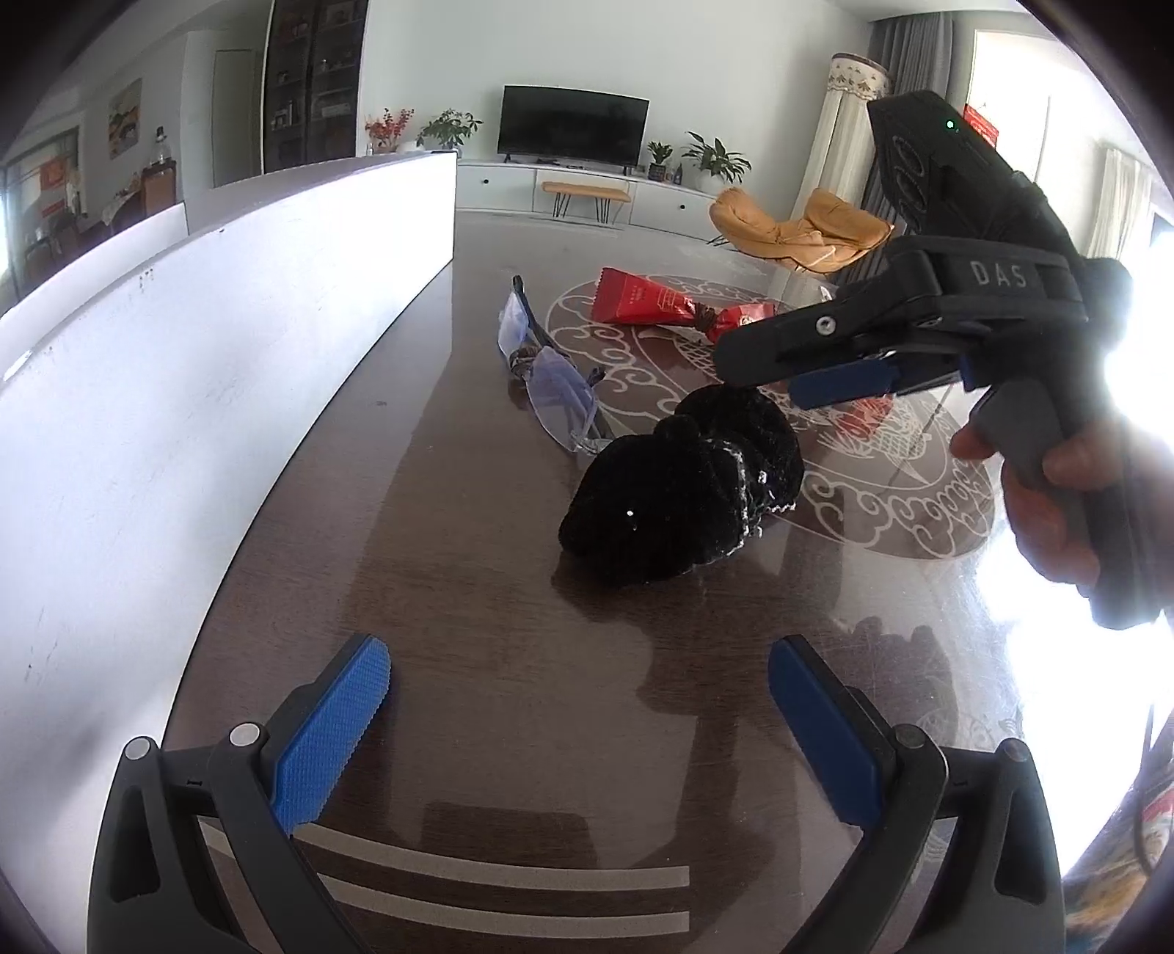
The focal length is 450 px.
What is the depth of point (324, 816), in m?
0.08
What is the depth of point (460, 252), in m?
0.34
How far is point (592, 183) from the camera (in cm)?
224.6
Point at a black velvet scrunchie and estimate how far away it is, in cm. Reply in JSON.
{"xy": [674, 498], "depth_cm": 12.4}
